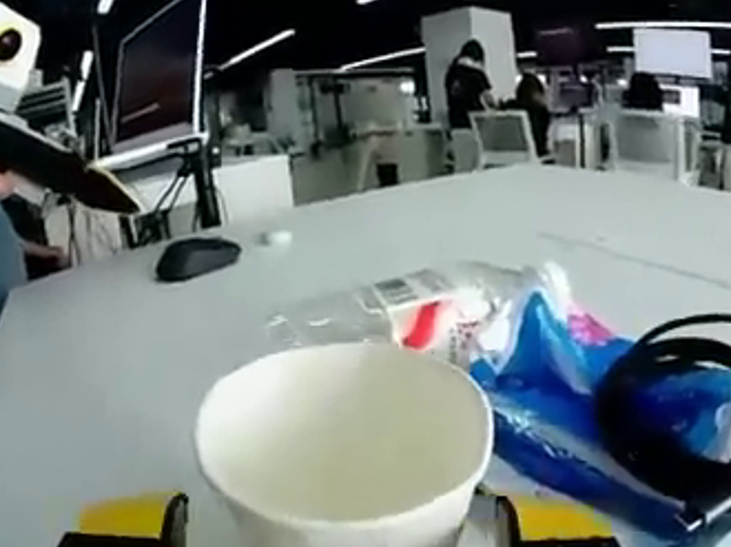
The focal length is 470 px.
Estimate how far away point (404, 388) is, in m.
0.123
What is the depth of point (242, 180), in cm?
206.6
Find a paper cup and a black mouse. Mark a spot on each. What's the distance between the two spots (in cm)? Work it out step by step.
Paper cup: at (289, 426), depth ≈ 12.7 cm
Black mouse: at (200, 255), depth ≈ 49.4 cm
Offset across the image ≈ 15.1 cm
Depth offset = 49.4 − 12.7 = 36.7 cm
Distance = √(offset across the image² + depth offset²) = √(15.1² + 36.7²) = 39.7 cm
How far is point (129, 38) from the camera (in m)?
0.744
